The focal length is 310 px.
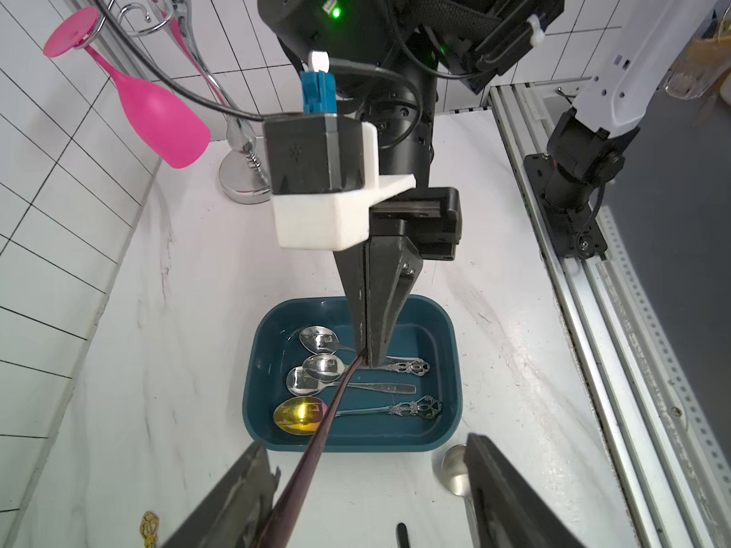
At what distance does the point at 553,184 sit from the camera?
466 millimetres

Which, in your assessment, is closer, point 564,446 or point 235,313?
point 564,446

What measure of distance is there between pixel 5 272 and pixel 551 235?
2.446 ft

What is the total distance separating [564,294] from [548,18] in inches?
13.72

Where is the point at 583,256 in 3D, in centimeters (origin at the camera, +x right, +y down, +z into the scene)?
(30.8, -2.3, 43.9)

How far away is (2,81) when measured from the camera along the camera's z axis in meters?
0.401

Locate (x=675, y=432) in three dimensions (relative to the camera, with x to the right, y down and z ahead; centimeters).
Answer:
(35.0, 16.8, 35.0)

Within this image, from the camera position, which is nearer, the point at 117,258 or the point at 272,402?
the point at 272,402

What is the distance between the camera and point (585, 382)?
1.252 ft

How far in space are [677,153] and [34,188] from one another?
0.993m

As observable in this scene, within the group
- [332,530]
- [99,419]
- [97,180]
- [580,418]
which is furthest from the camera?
[97,180]

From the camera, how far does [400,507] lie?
13.26 inches

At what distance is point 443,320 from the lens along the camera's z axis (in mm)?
371

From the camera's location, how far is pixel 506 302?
0.433 metres

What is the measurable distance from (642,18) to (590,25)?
36.9 centimetres

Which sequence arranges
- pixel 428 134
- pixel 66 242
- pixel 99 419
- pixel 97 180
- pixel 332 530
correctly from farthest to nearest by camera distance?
pixel 97 180 > pixel 66 242 > pixel 99 419 > pixel 332 530 > pixel 428 134

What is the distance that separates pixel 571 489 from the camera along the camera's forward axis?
334 millimetres

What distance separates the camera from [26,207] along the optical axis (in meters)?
0.419

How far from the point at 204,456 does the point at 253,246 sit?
28.8 cm

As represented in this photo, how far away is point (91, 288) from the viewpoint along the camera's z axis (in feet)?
1.623

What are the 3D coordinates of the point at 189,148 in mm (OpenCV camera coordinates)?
(-250, -168, 437)

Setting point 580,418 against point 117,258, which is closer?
point 580,418

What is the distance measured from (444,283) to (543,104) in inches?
16.55
